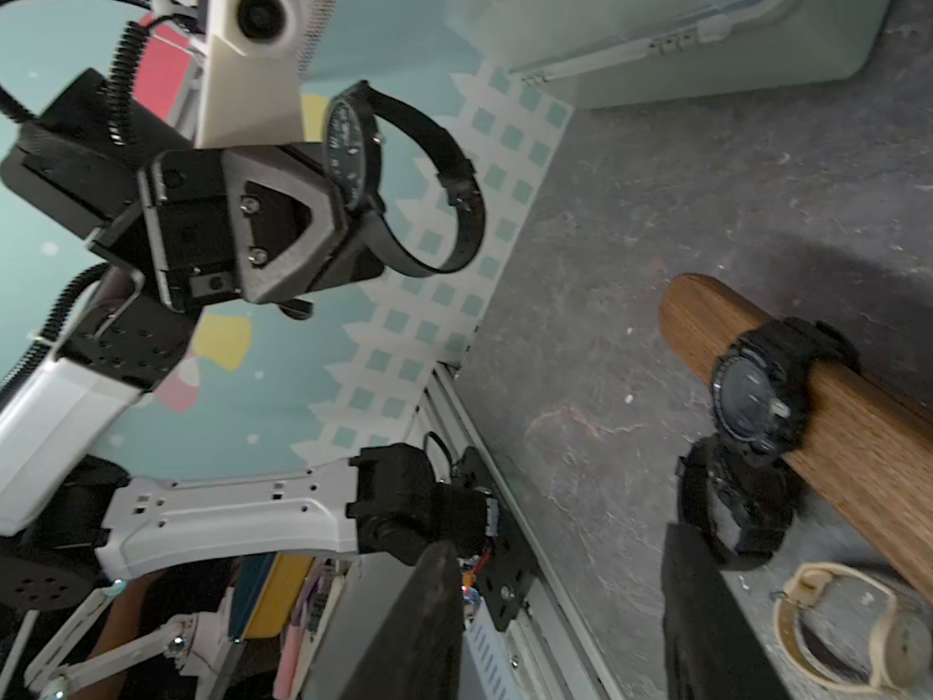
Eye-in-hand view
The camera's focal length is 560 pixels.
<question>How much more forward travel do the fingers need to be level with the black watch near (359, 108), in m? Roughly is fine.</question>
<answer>0.14 meters</answer>
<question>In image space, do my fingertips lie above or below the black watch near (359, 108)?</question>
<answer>below</answer>
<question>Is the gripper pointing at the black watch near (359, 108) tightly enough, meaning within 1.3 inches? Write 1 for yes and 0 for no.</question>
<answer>0</answer>
